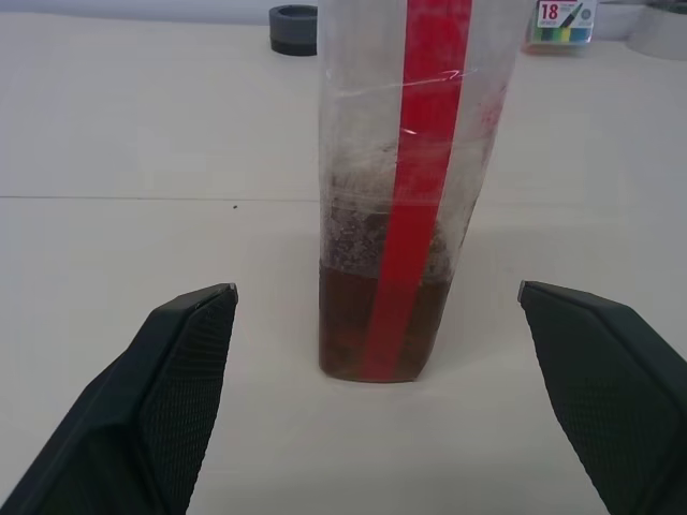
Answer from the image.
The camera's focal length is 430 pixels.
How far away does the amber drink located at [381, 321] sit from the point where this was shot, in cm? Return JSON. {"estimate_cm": 13.7}
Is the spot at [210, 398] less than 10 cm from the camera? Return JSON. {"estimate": true}
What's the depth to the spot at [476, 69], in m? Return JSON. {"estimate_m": 0.093}
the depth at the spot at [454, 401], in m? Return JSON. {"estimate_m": 0.150}
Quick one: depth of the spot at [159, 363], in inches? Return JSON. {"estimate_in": 2.5}
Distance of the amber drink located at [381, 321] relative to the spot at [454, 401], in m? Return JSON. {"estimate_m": 0.043}
